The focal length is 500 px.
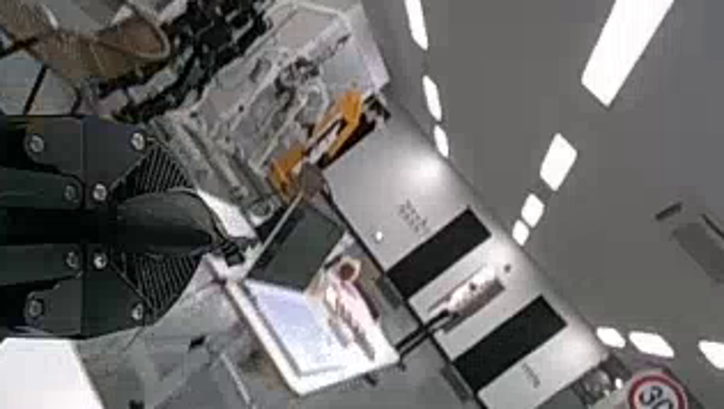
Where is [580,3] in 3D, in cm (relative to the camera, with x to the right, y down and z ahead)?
(135.8, -125.2, 315.8)

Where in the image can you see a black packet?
(180, 221)

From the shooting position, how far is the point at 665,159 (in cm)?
345.9

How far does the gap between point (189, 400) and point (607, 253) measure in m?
5.247

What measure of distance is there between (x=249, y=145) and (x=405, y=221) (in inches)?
191.69

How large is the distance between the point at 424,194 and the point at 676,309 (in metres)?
5.415

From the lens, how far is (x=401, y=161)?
10.045 metres

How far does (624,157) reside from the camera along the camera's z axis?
3949mm

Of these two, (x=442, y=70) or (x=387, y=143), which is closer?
(x=442, y=70)

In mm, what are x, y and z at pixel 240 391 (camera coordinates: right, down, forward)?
(-530, 815, 2126)

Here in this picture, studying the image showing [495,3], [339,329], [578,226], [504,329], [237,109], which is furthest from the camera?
[504,329]

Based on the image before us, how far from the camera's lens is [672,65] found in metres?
2.778

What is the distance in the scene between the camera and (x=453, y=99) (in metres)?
7.074

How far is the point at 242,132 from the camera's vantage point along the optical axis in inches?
220.36

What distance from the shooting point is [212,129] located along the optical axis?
502.9cm

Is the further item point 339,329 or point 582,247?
point 582,247

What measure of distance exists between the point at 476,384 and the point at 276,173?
232.65 inches

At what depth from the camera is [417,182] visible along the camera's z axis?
9.983 m
